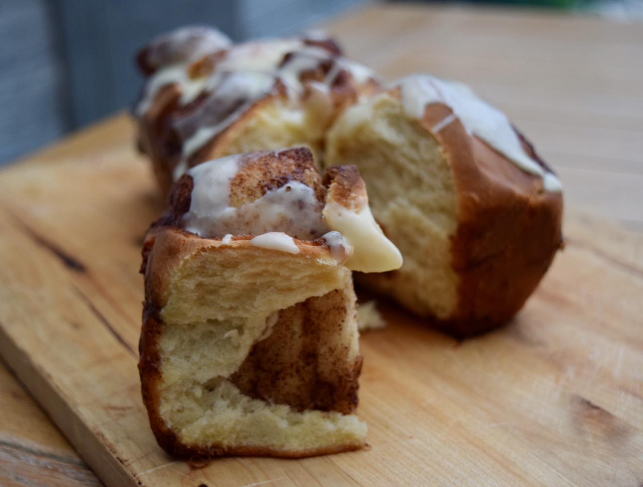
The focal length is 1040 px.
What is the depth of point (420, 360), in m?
0.312
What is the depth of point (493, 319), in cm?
32.2
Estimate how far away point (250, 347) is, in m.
0.271
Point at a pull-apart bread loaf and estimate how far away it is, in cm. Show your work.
Position in the image: (257, 307)
Edges: (234, 454), (283, 151)
Apparent size = √((283 − 234)² + (454 − 151)²) = 307 px
Physical size ≈ 8.0 cm
Depth = focal length × physical size ÷ apparent size = 1040 × 8.0 ÷ 307 = 27.1 cm
